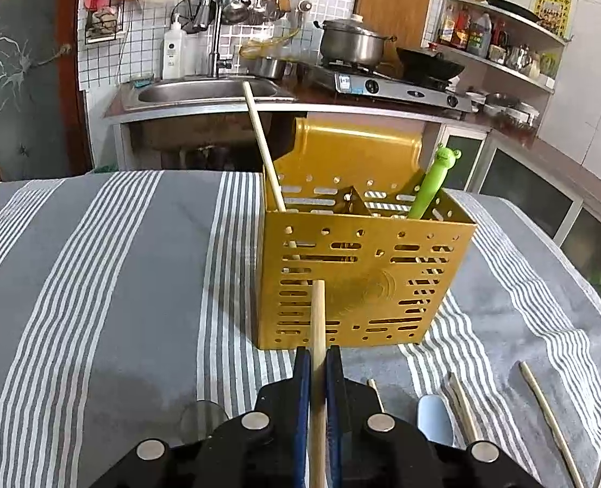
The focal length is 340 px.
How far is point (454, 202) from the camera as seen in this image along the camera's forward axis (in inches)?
9.69

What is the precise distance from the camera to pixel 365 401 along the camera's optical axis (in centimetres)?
8.5

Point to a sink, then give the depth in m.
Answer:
(208, 90), 1.097 m

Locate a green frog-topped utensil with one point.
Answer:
(430, 185)

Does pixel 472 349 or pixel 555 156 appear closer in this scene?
pixel 472 349

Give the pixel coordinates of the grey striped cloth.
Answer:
(73,283)

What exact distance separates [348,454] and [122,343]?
9.52 inches

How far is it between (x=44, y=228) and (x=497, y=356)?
546 mm

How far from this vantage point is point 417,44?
1.497 metres

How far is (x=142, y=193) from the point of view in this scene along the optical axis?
0.421 meters

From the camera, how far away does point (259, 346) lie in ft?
0.864

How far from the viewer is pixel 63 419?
178mm

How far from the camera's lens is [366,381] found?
25.0cm

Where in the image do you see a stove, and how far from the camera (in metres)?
(388, 84), 1.093 metres

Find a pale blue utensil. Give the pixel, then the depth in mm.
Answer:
[434, 416], 219 mm

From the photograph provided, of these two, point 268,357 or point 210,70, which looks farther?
point 210,70

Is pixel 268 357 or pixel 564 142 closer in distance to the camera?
pixel 268 357

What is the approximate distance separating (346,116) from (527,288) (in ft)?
2.876

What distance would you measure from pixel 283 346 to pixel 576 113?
2.002 m

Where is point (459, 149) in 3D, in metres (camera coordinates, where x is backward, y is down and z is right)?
(-1.324, -0.434, 0.694)

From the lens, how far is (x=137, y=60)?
3.689ft

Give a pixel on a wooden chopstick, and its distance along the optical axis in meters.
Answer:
[318,310], 0.135 meters

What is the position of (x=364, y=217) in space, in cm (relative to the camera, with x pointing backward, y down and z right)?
(-20.4, -1.6, 3.9)
